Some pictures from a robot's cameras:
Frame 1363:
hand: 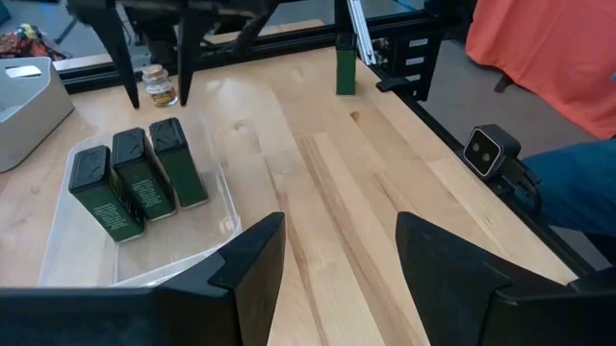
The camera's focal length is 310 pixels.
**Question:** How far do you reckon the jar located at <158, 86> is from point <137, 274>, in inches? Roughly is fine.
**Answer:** 13

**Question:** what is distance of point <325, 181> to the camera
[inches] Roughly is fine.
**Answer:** 15

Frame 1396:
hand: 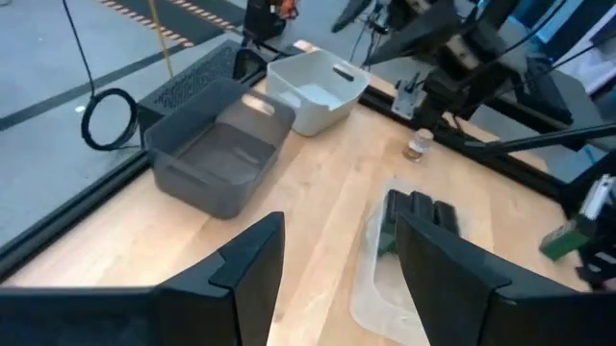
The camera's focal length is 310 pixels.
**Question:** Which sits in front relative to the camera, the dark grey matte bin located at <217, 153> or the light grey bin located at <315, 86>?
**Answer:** dark grey matte bin

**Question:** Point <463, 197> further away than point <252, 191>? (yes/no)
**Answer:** yes

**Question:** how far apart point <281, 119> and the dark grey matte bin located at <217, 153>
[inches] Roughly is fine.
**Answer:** 5

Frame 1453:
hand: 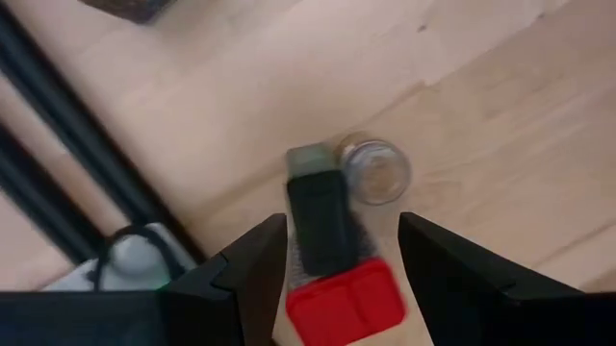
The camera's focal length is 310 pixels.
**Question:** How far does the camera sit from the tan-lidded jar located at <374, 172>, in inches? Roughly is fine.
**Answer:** 7

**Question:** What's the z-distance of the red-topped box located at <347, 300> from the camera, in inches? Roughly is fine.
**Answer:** 7

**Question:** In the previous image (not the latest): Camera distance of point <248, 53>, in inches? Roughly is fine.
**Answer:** 27

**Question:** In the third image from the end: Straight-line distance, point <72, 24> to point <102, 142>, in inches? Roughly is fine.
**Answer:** 151

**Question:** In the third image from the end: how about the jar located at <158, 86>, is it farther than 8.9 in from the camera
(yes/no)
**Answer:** yes

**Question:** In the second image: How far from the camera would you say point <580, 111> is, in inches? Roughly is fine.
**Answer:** 37

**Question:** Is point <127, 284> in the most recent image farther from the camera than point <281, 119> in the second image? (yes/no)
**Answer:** no

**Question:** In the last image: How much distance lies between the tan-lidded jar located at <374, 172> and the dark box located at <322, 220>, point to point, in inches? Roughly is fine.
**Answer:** 2

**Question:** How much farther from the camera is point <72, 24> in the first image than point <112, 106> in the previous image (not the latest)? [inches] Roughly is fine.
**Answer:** 65

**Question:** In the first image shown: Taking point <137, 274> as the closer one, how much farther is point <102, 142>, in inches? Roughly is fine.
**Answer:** 6

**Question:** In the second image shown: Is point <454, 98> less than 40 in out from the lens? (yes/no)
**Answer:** yes

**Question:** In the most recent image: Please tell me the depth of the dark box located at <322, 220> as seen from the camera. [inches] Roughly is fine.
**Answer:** 6

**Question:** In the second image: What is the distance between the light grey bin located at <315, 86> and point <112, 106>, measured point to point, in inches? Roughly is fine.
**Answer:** 53

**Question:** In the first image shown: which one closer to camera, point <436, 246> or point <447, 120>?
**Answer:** point <436, 246>

